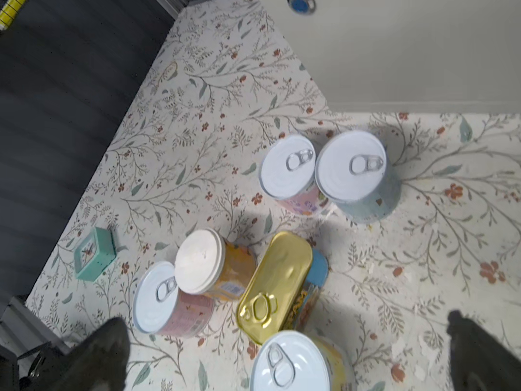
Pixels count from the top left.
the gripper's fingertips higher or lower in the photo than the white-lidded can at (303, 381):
higher
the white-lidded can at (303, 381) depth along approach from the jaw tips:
9.4 cm
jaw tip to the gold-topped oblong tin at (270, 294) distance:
24.4 cm
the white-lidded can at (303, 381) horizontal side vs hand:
right
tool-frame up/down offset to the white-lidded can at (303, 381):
18.5 cm down
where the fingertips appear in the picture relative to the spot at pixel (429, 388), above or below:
above
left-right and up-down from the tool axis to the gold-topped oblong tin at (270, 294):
1.7 cm left, then 17.7 cm down
